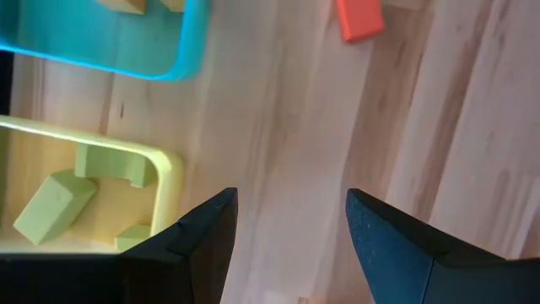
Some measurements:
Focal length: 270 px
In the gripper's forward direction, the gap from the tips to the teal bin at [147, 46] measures 16.4 centimetres.
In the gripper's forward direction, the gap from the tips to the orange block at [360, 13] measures 14.7 centimetres.
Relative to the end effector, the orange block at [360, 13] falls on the right.
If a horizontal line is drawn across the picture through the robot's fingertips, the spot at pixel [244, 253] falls below it.
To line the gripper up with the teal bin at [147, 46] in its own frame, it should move 12.2 centimetres left and 6.3 centimetres up.
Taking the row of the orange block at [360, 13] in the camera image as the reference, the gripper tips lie below it.
